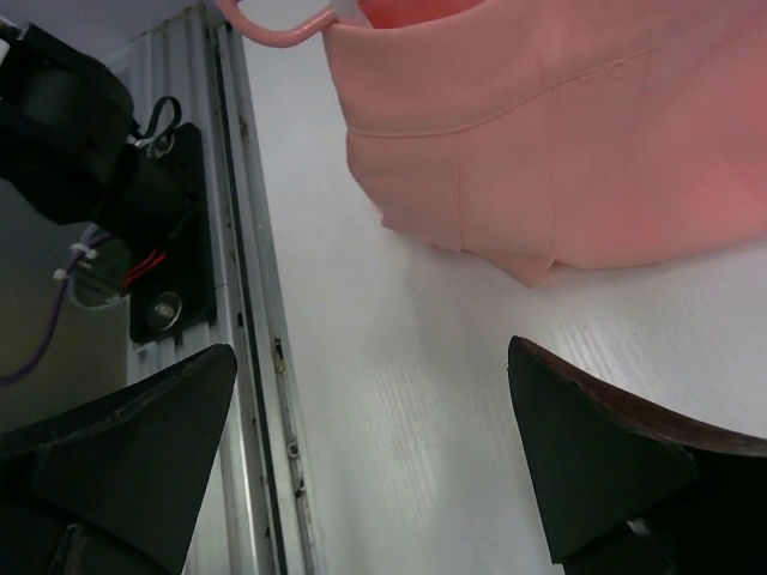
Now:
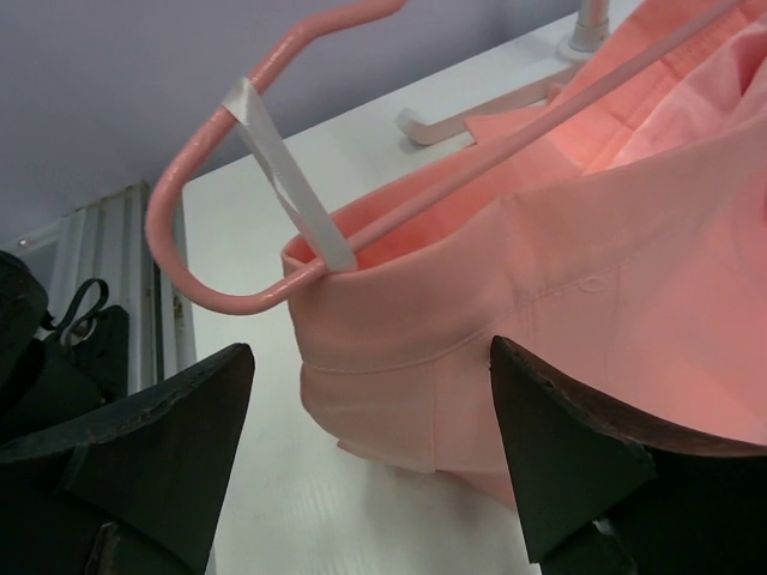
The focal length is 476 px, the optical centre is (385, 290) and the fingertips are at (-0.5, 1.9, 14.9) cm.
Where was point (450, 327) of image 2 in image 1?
[474, 101]
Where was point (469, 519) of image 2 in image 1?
[490, 293]
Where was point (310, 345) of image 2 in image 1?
[349, 107]
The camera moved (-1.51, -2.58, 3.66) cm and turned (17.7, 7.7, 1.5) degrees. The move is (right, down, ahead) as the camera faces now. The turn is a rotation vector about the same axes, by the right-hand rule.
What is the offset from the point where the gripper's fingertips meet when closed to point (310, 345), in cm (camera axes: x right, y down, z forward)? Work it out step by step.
In image 1: (349, 107)
Lens distortion: small
Corrected for the turn = (349, 107) rotated by (-17.7, -7.7, -1.5) degrees = (285, 262)
Disparity in y = 262 - 345 = -83 px
Pixels from centre = 262 - 290 = -28 px
Depth = (focal length · move down - pixels from centre · move ahead) / disparity = (476 · (-2.58) - (-28) · 3.66) / (-83) = (-1228.08 - (-102.48)) / (-83) = -1125.6 / (-83) = 13.6 cm
Right of the camera = (x - centre x) · depth / focal length = (310 - 385) · 13.6 / 476 = -2.1 cm
Down from the camera = (y - centre y) · depth / focal length = (345 - 290) · 13.6 / 476 = 1.6 cm
From the fingertips = (right, down, depth) - fingertips = (-2.1, 1.6, 13.6) - (-0.5, 1.9, 14.9) = (-1.6, -0.3, -1.3) cm
Between the fingers? maybe
